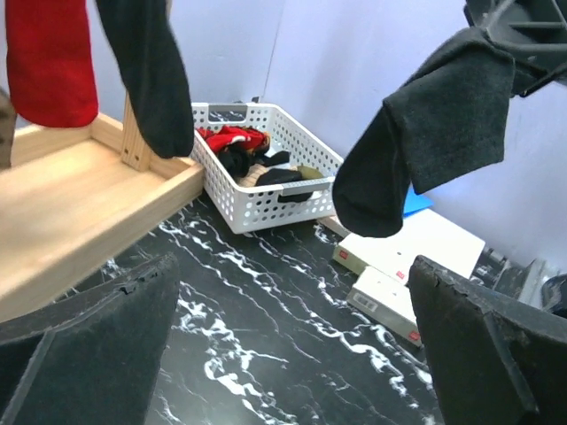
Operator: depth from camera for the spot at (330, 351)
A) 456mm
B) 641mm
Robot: A
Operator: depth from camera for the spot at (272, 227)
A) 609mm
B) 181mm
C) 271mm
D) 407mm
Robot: A
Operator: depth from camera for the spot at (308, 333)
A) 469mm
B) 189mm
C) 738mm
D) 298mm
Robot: A
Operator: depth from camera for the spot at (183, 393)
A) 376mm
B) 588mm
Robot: A
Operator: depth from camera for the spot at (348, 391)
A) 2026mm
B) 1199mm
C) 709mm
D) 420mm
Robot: D
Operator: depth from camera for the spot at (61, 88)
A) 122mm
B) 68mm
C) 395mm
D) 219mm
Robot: C
